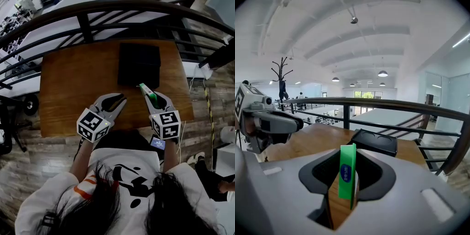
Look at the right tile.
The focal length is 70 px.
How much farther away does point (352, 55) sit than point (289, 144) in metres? 3.00 metres.
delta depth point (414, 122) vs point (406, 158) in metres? 1.35 metres.
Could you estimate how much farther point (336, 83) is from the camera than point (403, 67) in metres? 2.47 metres.
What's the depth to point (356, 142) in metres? 0.37 metres.
